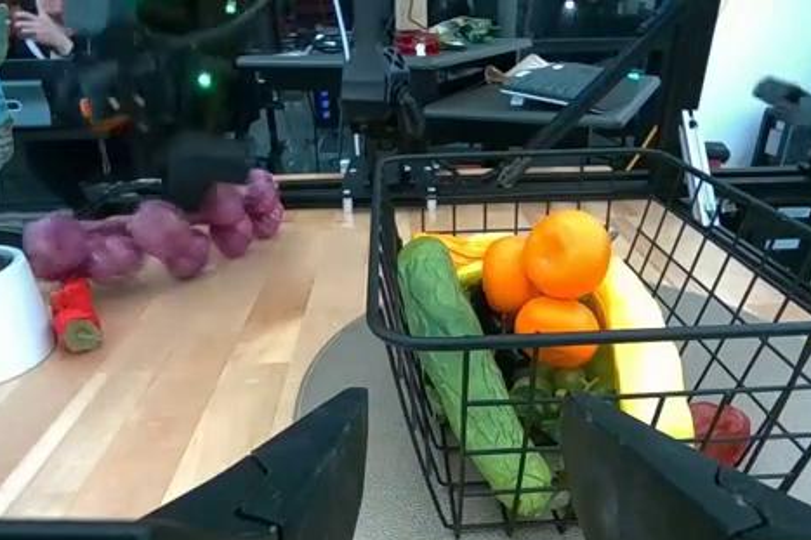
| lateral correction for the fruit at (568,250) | Right: 7 cm. |
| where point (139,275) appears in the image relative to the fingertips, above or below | Above. |
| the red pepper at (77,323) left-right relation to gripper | Left. |
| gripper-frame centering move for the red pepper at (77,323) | Left: 26 cm, down: 9 cm. |
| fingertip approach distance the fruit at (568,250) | 19 cm. |
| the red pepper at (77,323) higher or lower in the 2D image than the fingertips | Higher. |
